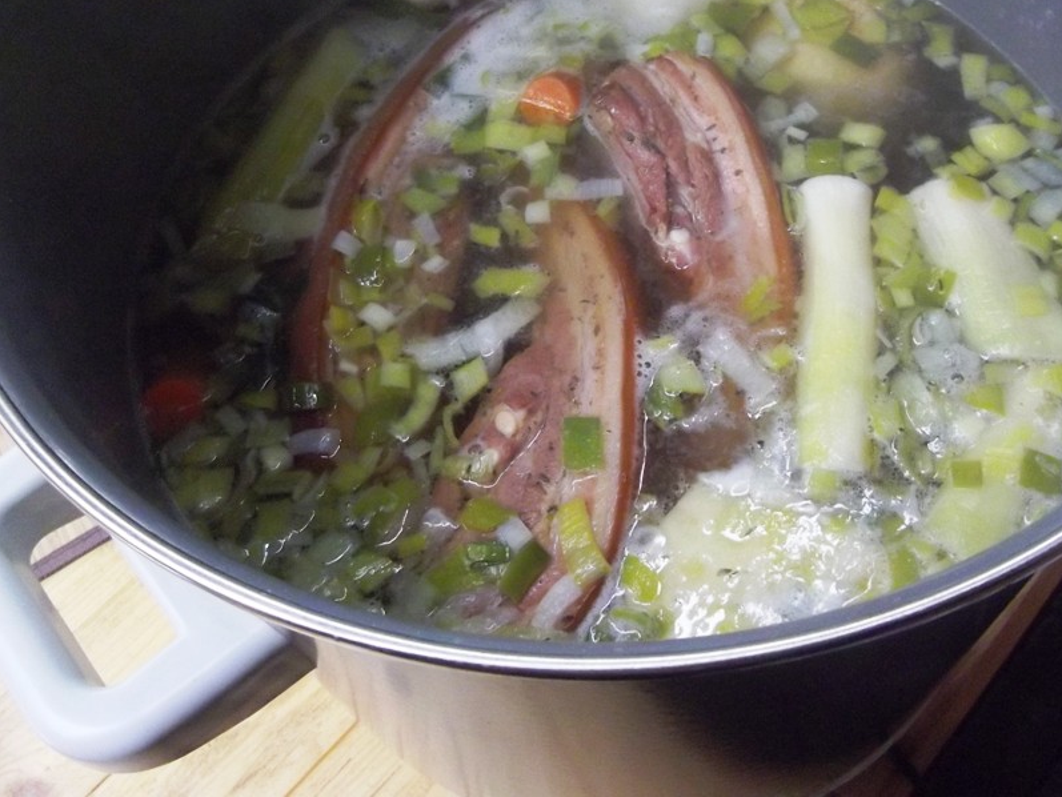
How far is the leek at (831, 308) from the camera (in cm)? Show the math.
Edge pixels: (839, 176), (835, 475)
Real span ≈ 8.8 cm
Apparent span = √((839 - 835)² + (475 - 176)²) = 299 px
Focal length ≈ 1060 px
Depth = focal length · real span / apparent span = 1060 · 8.8 / 299 = 31.2 cm
